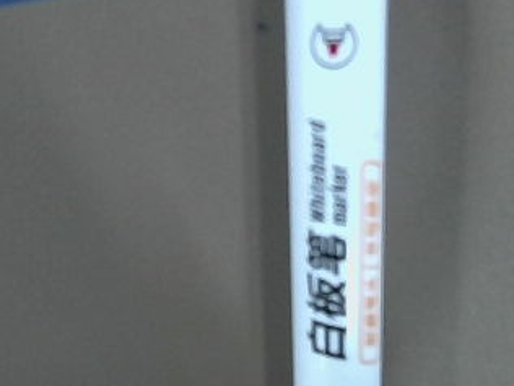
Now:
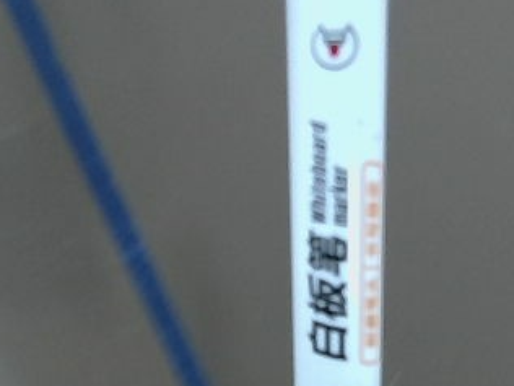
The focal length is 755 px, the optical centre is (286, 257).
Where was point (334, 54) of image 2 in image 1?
moved
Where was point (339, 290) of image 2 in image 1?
moved
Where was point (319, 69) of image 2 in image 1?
moved
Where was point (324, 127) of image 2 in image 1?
moved
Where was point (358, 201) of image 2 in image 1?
moved
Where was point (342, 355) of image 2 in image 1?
moved
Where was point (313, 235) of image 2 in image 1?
moved
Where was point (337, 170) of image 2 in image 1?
moved
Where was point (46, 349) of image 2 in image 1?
out of view
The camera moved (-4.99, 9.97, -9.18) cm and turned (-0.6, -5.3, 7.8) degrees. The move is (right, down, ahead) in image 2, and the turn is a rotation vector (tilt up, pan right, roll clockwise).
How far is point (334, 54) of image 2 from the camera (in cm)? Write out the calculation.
Match in image 1: it moved, so can't triangulate
Depth by eye ≈ 10.4 cm
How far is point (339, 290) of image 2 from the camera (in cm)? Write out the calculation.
Match in image 1: it moved, so can't triangulate
Depth by eye ≈ 11.3 cm
